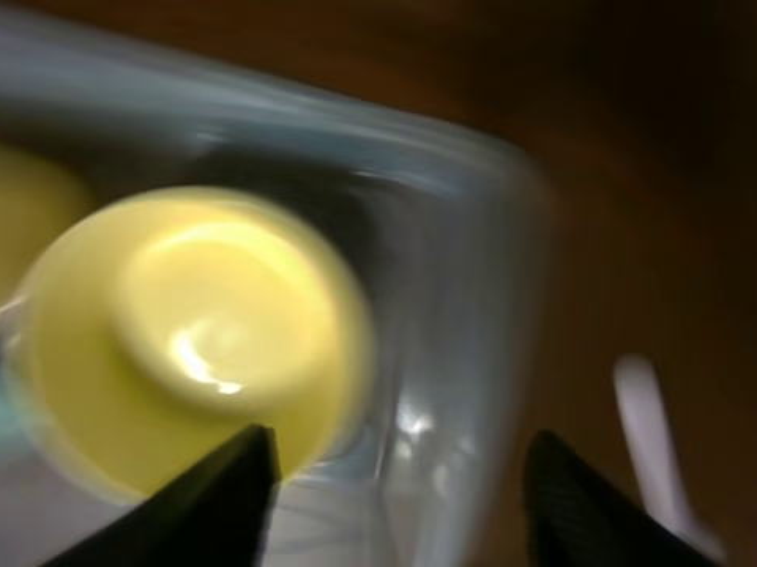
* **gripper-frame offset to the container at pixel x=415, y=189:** right by 9 millimetres; up by 9 millimetres; forward by 169 millimetres
